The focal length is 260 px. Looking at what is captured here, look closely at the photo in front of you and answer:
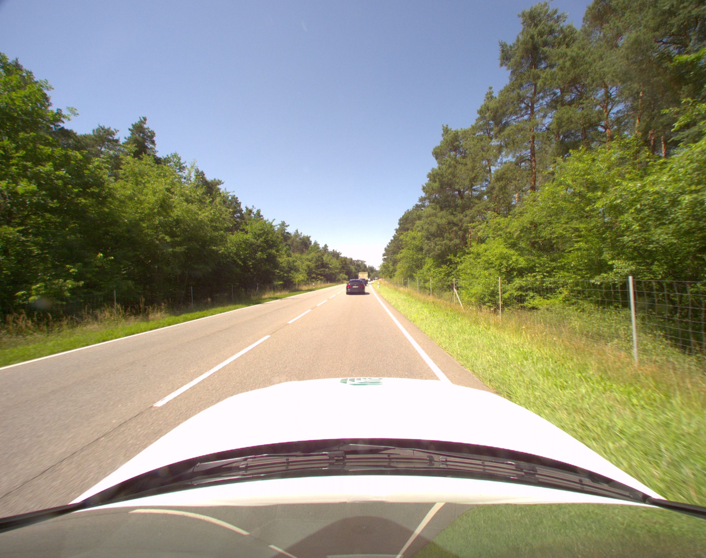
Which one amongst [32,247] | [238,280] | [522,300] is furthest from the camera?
[238,280]

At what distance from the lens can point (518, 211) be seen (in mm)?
16585

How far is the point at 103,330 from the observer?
29.4 feet

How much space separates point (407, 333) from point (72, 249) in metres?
14.5

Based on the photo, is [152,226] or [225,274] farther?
[225,274]

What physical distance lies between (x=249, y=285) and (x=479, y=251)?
87.0 ft

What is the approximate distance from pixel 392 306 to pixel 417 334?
710 centimetres

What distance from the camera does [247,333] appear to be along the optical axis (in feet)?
24.8

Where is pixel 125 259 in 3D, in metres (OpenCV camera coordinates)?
(-11.50, -0.86, 13.06)

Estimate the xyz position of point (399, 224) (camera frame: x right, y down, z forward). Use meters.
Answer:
(10.62, -13.33, 67.09)

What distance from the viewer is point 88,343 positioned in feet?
21.9

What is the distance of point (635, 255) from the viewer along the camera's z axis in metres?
9.67

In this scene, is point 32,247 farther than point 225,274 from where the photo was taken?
No

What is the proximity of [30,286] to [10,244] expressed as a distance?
1.56m

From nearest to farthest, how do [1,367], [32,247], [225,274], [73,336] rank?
1. [1,367]
2. [73,336]
3. [32,247]
4. [225,274]

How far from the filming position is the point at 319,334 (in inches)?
290

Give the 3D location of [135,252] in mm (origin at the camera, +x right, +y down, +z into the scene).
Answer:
(-11663, -1295, 13829)

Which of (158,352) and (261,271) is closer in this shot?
(158,352)

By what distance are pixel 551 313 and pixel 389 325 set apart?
765 centimetres

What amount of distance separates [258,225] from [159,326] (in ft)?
81.0

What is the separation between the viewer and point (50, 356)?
218 inches

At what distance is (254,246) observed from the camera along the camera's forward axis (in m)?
29.8

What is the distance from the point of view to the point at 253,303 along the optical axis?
670 inches
